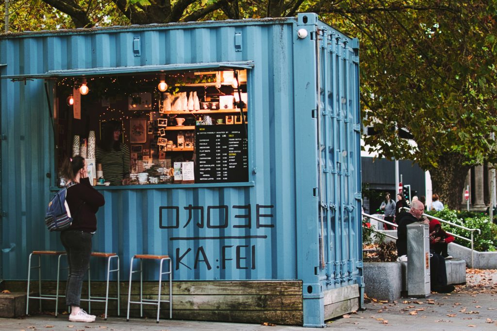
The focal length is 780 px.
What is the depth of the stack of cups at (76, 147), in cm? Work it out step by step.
Edge pixels: (76, 135), (75, 155)
Real span: about 27.4 cm
Apparent span = sqrt((76 - 75)^2 + (155 - 135)^2) = 20 px
Depth = focal length * real span / apparent span = 780 * 27.4 / 20 = 1068.6 cm
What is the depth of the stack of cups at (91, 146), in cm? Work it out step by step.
Edge pixels: (91, 130), (91, 158)
Real span: about 37.7 cm
Apparent span = 158 - 130 = 28 px
Depth = focal length * real span / apparent span = 780 * 37.7 / 28 = 1050.2 cm
